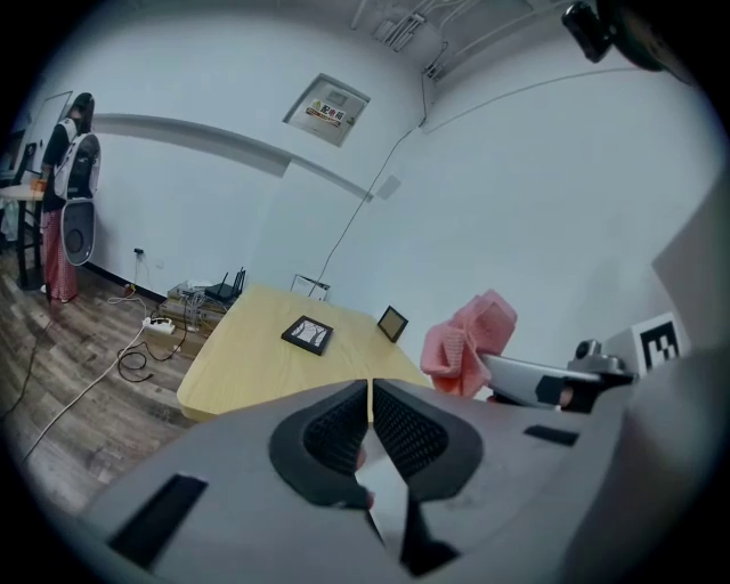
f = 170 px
sensor-to-point at (402,170) distance = 1143mm
distance camera to the point at (413,216) = 840mm
depth order the point at (362,339) vs the point at (303,289) - farther = the point at (303,289)
